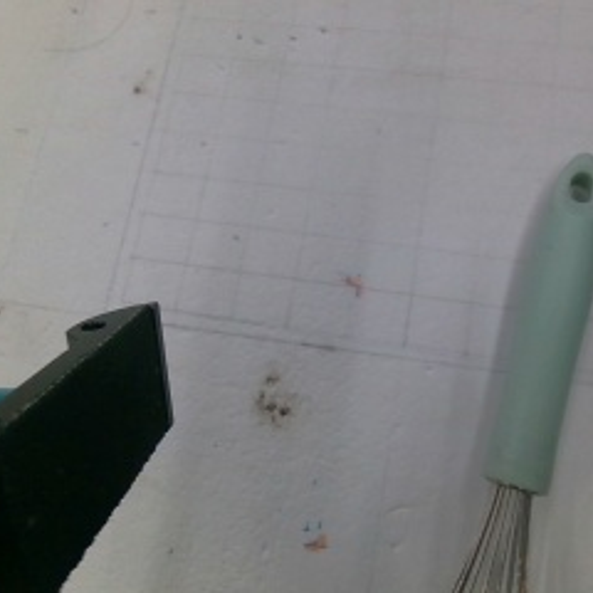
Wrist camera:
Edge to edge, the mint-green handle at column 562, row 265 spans 0.025 meters.
